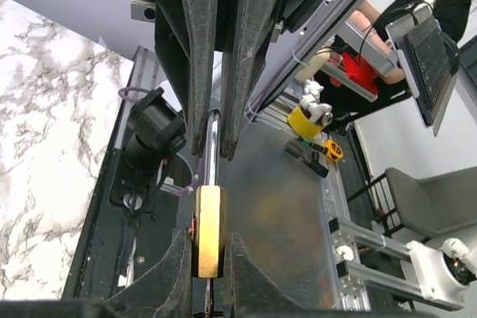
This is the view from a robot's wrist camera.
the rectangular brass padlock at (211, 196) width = 1.1 centimetres
